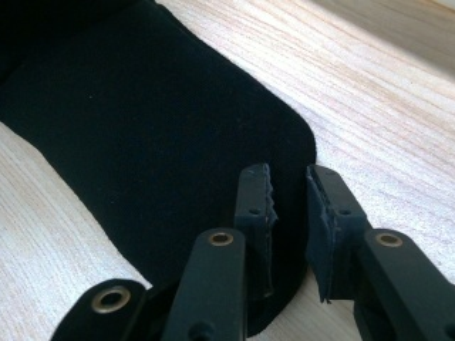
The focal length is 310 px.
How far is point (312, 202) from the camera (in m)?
0.084
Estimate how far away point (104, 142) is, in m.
0.122
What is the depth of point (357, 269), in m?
0.065
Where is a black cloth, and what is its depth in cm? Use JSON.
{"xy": [147, 118], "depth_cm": 12.0}
